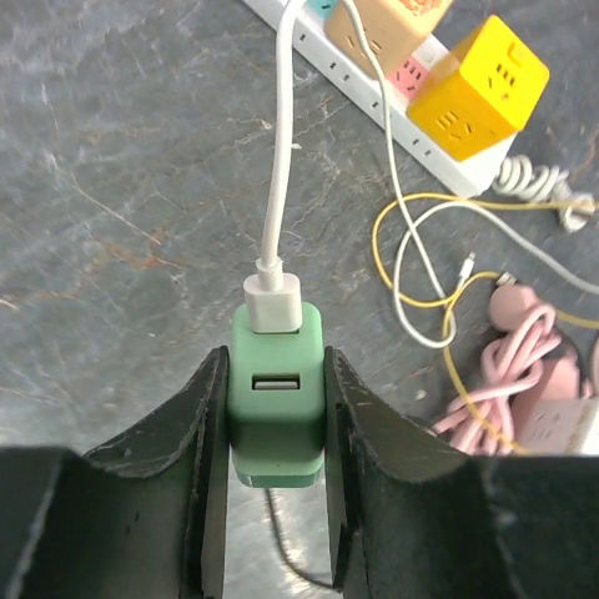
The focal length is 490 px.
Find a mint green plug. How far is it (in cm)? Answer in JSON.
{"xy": [275, 393], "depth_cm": 12.4}
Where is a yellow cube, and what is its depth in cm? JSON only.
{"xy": [481, 94], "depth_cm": 30.6}
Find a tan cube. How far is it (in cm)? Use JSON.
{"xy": [397, 25], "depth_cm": 29.7}
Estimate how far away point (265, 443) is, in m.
0.124
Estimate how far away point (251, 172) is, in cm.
33.5
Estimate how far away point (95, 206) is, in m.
0.294
